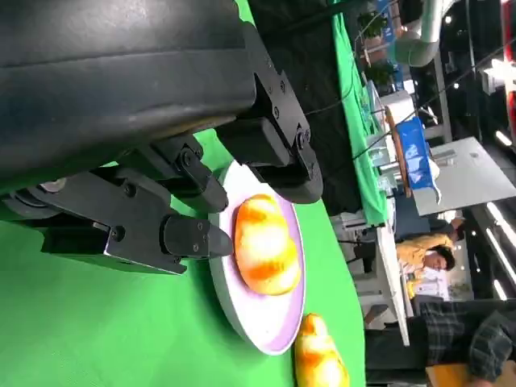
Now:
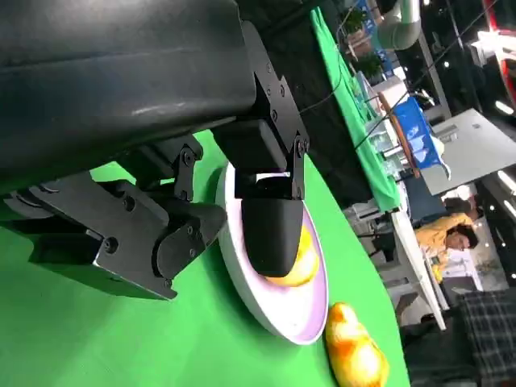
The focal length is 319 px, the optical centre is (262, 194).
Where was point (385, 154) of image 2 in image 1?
[381, 167]
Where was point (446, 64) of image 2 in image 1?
[455, 85]
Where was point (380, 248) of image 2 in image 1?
[360, 257]
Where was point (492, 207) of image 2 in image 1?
[473, 232]
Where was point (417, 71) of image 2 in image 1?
[426, 87]
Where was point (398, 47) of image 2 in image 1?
[413, 64]
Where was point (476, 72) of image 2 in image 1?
[483, 99]
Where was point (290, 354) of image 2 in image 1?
[259, 360]
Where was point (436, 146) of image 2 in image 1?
[432, 169]
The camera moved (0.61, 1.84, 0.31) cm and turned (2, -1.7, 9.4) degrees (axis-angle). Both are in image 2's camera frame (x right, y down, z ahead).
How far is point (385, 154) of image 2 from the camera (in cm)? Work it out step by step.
Match in image 1: (381, 167)
Lens distortion: small
Without the rotation = (381, 167) rotated by (-2, 1.7, -9.4) degrees = (386, 158)
Shift in y = 158 - 154 = 4 px, too small to triangulate
Depth ~ 104.8 cm
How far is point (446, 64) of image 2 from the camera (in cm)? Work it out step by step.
Match in image 1: (455, 85)
Lens distortion: small
Without the rotation = (455, 85) rotated by (-2, 1.7, -9.4) degrees = (446, 65)
Shift in y = 65 - 64 = 1 px, too small to triangulate
Depth ~ 497.8 cm
